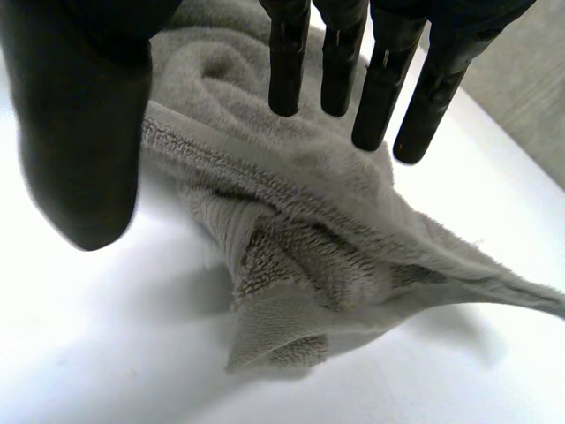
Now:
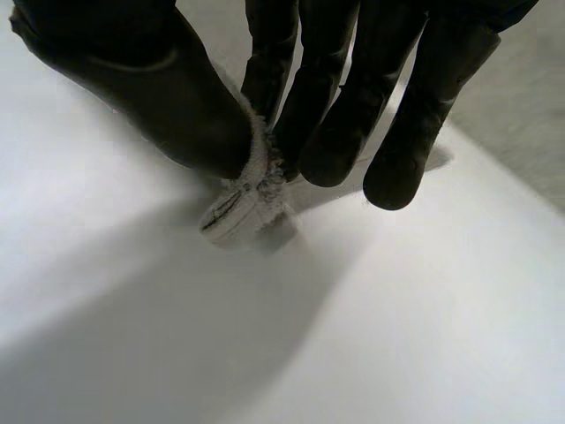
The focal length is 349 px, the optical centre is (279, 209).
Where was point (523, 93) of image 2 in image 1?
out of view
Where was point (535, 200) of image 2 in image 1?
out of view
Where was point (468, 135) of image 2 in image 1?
out of view
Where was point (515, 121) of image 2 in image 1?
out of view
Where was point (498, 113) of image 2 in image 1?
out of view
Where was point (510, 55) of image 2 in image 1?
out of view
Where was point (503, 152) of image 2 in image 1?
out of view
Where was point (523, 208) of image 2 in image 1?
out of view
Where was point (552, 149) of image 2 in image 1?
out of view
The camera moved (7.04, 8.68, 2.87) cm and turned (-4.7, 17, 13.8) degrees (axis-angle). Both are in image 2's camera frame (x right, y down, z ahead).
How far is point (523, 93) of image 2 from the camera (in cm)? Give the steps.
Match in image 1: out of view, so can't triangulate
Estimated depth ≈ 52.4 cm
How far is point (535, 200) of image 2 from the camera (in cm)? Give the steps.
Match in image 1: out of view, so can't triangulate
Estimated depth ≈ 52.4 cm
